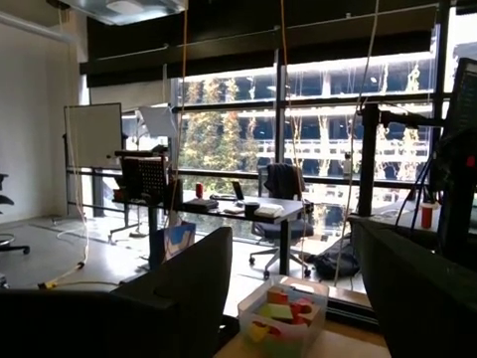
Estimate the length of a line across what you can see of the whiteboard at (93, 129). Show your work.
Actual size ≈ 71.9 cm
Opposite edges: (92, 105), (96, 167)
Size in pixels = √((96 - 92)² + (167 - 105)²) = 62 px
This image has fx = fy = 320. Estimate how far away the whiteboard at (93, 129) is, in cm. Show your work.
Distance from the camera = focal length · actual size / size in pixels = 320 · 71.9 / 62 = 371.1 cm
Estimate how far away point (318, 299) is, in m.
0.701
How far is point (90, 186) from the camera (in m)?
4.895
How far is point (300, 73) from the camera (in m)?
3.394
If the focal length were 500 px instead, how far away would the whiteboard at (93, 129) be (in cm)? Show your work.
Distance from the camera = focal length · actual size / size in pixels = 500 · 71.9 / 62 = 579.8 cm
